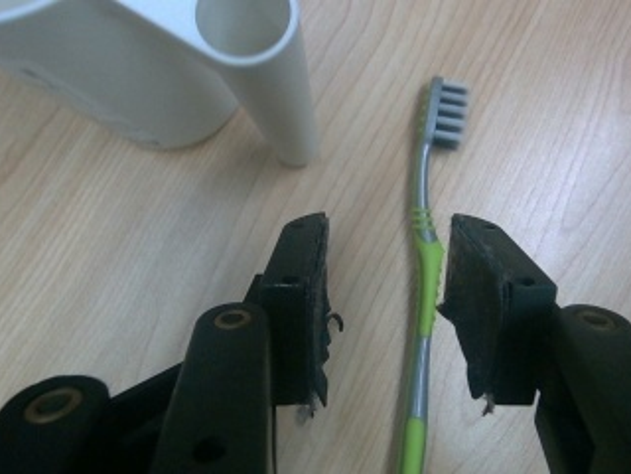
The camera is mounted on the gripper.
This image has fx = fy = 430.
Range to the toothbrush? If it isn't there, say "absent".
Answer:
Looks like 6.7 inches.
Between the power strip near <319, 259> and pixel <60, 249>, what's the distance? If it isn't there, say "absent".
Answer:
absent
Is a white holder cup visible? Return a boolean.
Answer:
true
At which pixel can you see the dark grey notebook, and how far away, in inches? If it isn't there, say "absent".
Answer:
absent
